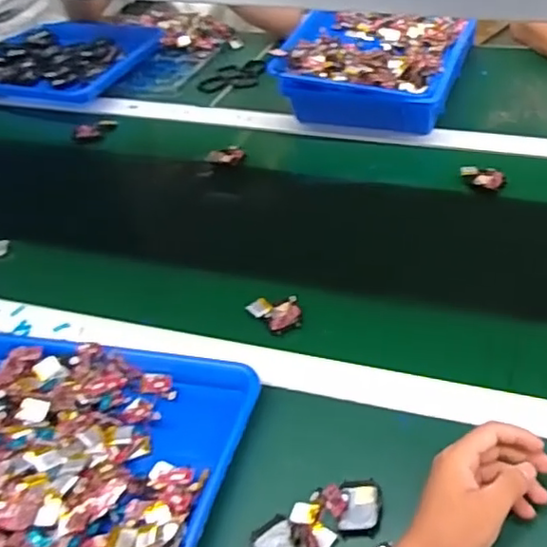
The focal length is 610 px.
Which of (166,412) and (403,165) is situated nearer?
(166,412)

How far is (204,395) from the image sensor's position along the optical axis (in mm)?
622

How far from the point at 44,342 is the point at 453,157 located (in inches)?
22.57

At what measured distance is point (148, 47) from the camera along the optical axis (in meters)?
1.133

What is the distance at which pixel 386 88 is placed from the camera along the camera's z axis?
2.792ft

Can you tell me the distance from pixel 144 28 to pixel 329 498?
36.80 inches

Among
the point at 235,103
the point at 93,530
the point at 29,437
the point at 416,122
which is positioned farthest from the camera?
the point at 235,103

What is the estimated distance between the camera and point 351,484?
0.527m

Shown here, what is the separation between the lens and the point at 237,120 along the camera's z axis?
974 mm

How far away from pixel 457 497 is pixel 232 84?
32.12 inches

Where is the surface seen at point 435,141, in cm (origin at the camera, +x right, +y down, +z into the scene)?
(24.1, -19.5, 87.3)

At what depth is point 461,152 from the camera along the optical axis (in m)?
0.860

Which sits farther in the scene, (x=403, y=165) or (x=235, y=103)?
(x=235, y=103)

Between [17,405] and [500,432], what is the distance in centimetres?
43.4

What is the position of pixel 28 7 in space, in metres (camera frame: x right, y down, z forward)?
(-0.450, -0.519, 1.343)

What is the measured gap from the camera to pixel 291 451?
22.52 inches

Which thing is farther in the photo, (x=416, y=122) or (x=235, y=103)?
(x=235, y=103)

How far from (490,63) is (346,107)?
0.980 feet

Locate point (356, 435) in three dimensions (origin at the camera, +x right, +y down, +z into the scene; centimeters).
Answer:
(8.3, 15.4, 58.0)

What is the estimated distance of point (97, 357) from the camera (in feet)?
2.158

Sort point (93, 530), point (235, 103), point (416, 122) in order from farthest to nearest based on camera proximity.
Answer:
point (235, 103)
point (416, 122)
point (93, 530)

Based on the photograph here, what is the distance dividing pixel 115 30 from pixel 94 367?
73.4cm

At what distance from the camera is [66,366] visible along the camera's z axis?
2.220ft
